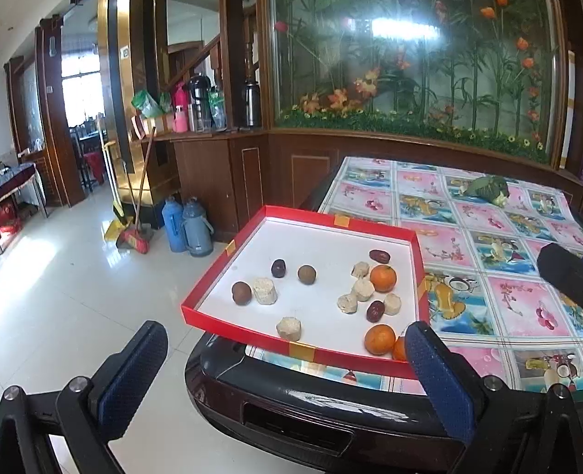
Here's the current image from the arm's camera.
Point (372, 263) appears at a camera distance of 16 inches.
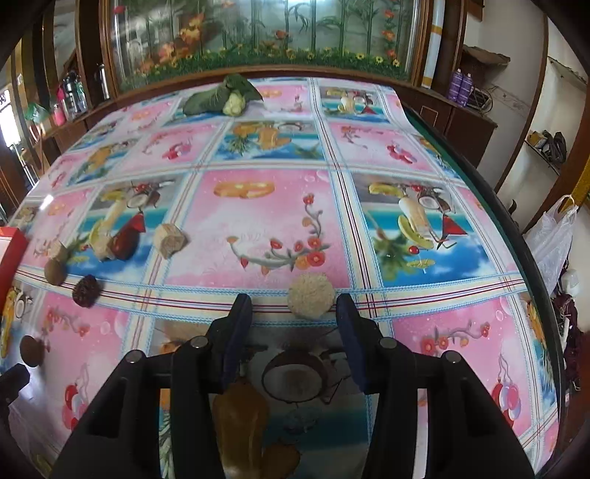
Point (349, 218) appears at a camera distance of 7 inches.
